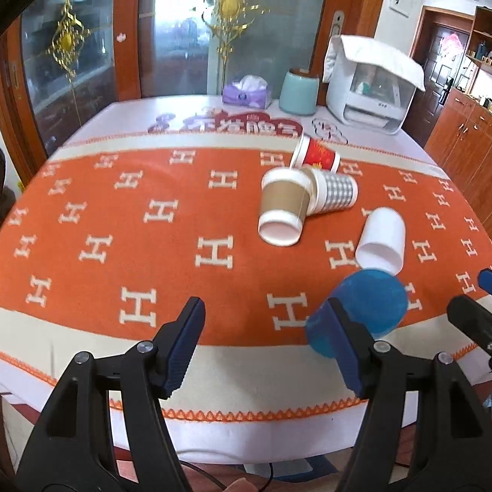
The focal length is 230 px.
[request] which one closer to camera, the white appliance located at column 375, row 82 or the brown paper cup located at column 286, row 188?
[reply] brown paper cup
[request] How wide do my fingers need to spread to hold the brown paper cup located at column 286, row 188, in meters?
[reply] 0.060
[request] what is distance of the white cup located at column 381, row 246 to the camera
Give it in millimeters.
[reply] 267
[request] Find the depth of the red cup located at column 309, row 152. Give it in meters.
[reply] 0.377
